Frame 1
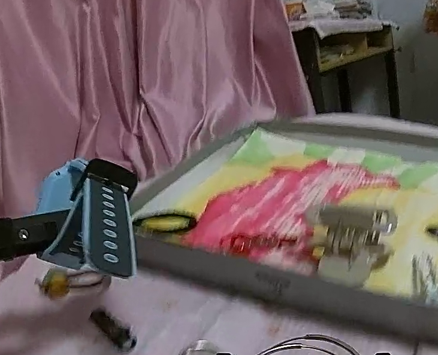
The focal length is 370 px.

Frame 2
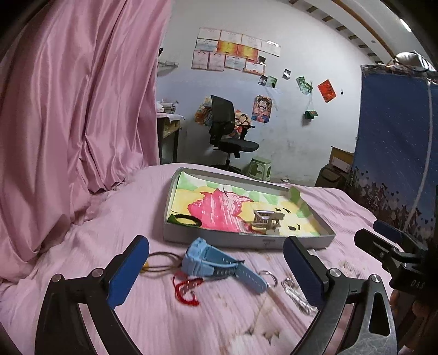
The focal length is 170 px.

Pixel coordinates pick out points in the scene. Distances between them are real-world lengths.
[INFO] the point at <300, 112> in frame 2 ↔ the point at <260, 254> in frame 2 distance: 2469 millimetres
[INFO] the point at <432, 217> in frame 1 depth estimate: 259 millimetres
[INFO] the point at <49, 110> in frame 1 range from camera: 586 millimetres
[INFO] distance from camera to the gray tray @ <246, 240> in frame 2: 248 millimetres
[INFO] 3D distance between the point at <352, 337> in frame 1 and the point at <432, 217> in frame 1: 141 millimetres
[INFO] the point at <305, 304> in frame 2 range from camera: 165 millimetres
